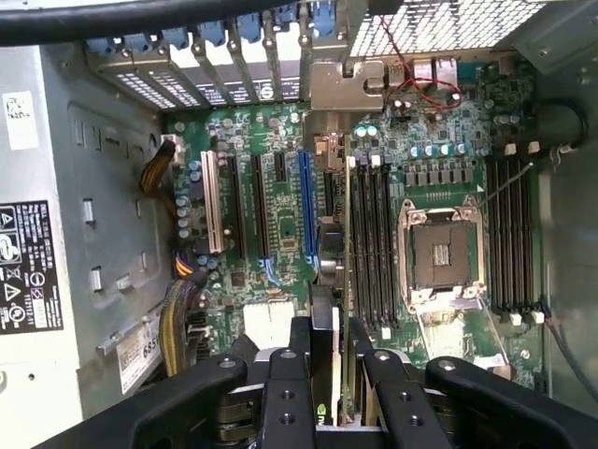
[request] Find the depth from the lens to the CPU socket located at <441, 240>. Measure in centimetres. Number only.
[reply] 32.4
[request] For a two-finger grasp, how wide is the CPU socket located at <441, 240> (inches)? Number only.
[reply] 3.0
